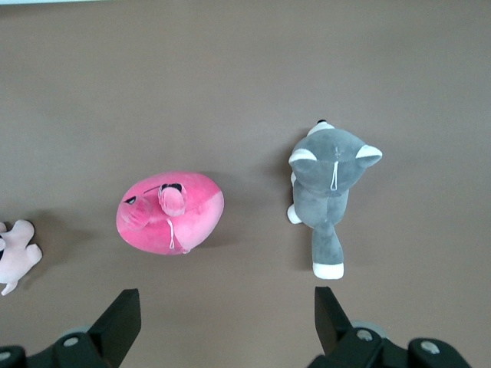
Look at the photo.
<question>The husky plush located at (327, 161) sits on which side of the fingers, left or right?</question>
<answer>Right.</answer>
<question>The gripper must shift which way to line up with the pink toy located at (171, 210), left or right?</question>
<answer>Left.</answer>
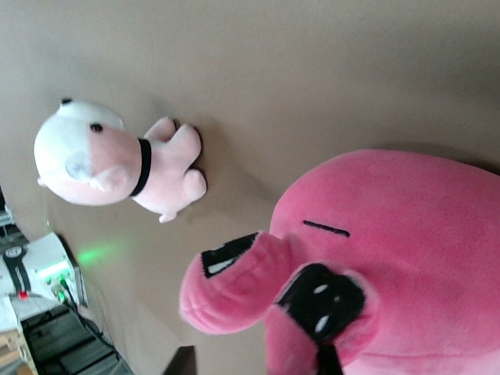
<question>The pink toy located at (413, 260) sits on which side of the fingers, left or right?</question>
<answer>Right.</answer>
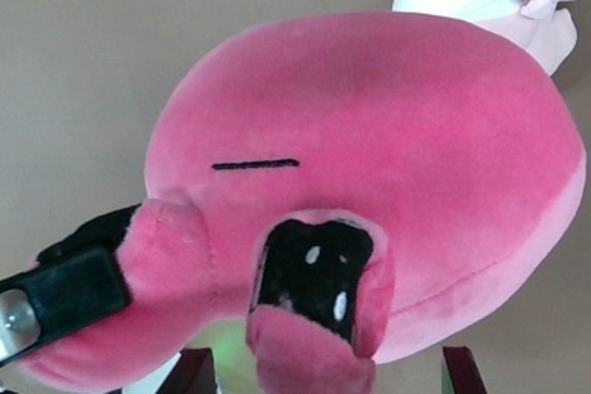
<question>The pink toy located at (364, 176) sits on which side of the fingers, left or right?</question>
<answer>Right.</answer>
